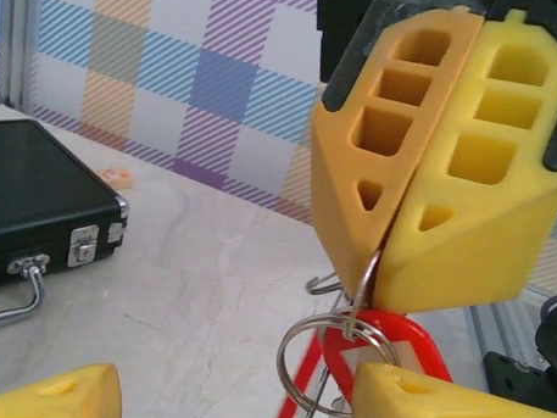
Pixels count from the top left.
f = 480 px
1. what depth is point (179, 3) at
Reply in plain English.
Seen from the camera, point (179, 3) lies at a depth of 66.4 centimetres.
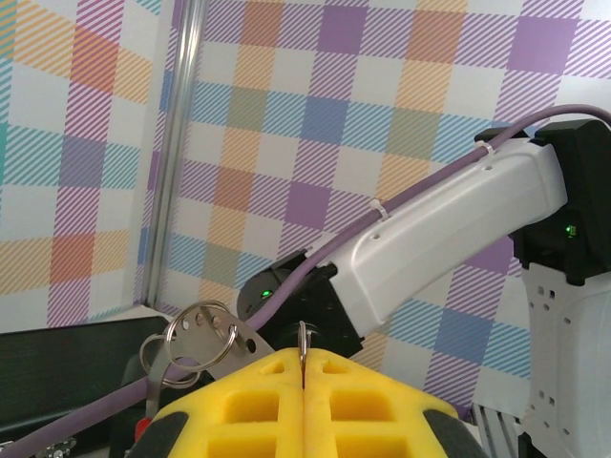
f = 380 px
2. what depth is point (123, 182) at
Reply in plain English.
Seen from the camera, point (123, 182) lies at a depth of 76.9 centimetres.
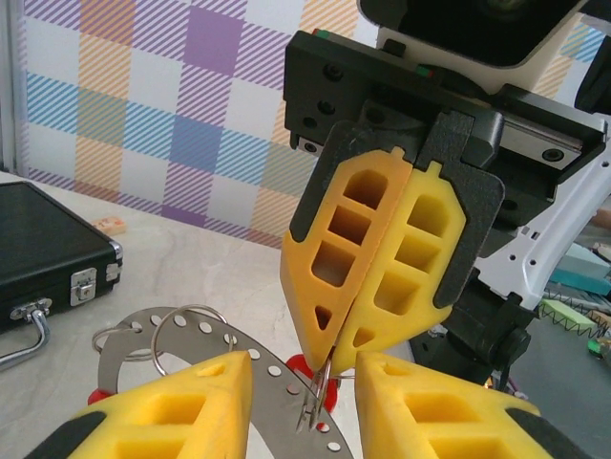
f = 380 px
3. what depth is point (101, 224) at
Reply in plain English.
Seen from the camera, point (101, 224) lies at a depth of 55.1 centimetres.
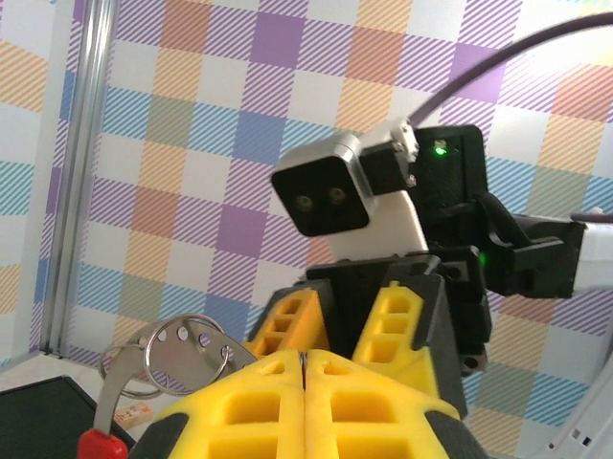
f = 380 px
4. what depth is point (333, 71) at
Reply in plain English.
Seen from the camera, point (333, 71) lies at a depth of 66.4 centimetres.
